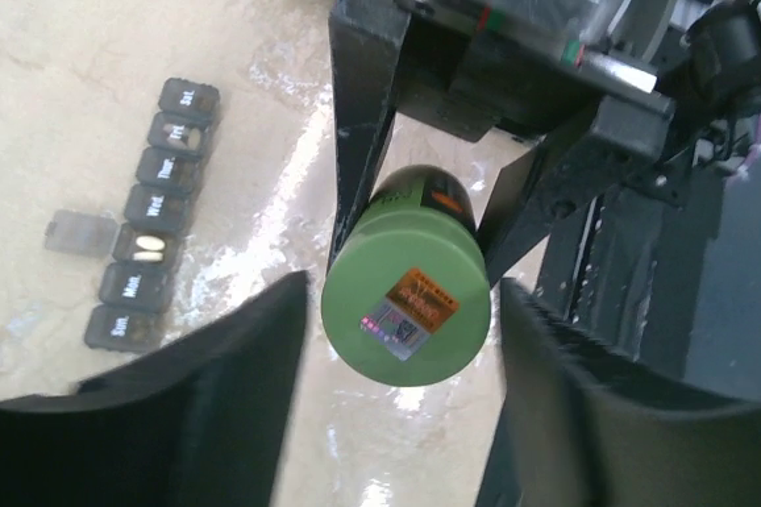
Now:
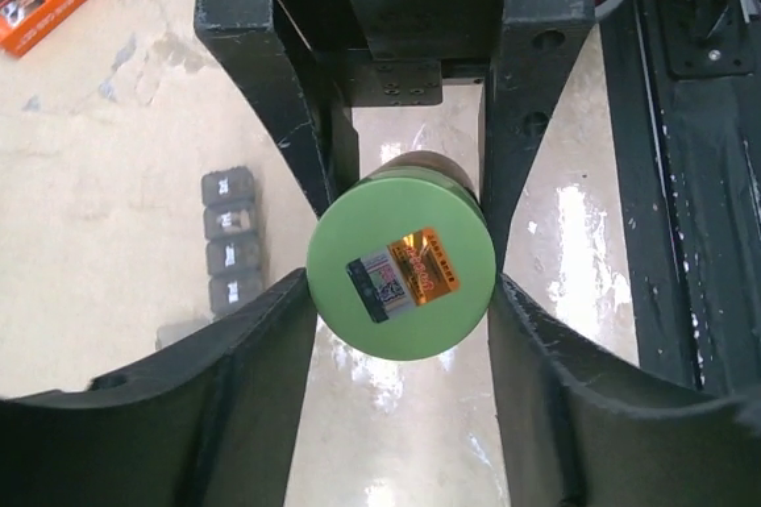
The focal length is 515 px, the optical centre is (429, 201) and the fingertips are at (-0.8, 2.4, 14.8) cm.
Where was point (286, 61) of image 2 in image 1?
[391, 74]
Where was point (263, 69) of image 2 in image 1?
[368, 71]
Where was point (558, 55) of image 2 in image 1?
[614, 169]
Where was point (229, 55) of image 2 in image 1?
[345, 48]
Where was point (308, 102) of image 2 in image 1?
[385, 109]
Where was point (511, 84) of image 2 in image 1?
[563, 173]
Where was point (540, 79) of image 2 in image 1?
[587, 179]
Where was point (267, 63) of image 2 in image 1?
[375, 69]
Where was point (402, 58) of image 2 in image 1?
[473, 102]
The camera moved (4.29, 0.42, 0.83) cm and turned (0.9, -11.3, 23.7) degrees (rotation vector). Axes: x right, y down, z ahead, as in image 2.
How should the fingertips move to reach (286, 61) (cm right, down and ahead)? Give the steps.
Same point in image 1: (391, 74)
Lens distortion: small
Without the rotation = (391, 74) rotated by (-0.9, 11.3, -23.7) degrees = (444, 88)
Disparity in x = 444 - 286 = 158 px
Pixels from centre = 444 - 429 = 15 px
Depth = (focal length * move right - pixels from centre * move ahead) / disparity = (515 * 4.29 - 15 * 0.83) / 158 = (2209.35 - 12.45) / 158 = 2196.9 / 158 = 13.9 cm
Right of the camera = (x - centre x) * depth / focal length = (286 - 429) * 13.9 / 515 = -3.9 cm
Down from the camera = (y - centre y) * depth / focal length = (61 - 201) * 13.9 / 515 = -3.8 cm
From the fingertips = (right, down, depth) - fingertips = (-3.9, -3.8, 13.9) - (-0.8, 2.4, 14.8) = (-3.1, -6.2, -0.9) cm
Is that point where the fingertips would close? no
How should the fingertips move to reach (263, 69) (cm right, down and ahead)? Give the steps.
Same point in image 1: (368, 71)
Lens distortion: small
Without the rotation = (368, 71) rotated by (-0.9, 11.3, -23.7) degrees = (422, 95)
Disparity in x = 422 - 263 = 159 px
Pixels from centre = 422 - 429 = -7 px
Depth = (focal length * move right - pixels from centre * move ahead) / disparity = (515 * 4.29 - (-7) * 0.83) / 159 = (2209.35 - (-5.81)) / 159 = 2215.16 / 159 = 13.9 cm
Right of the camera = (x - centre x) * depth / focal length = (263 - 429) * 13.9 / 515 = -4.5 cm
Down from the camera = (y - centre y) * depth / focal length = (69 - 201) * 13.9 / 515 = -3.6 cm
From the fingertips = (right, down, depth) - fingertips = (-4.5, -3.6, 13.9) - (-0.8, 2.4, 14.8) = (-3.7, -6.0, -0.9) cm
Is that point where the fingertips would close? no
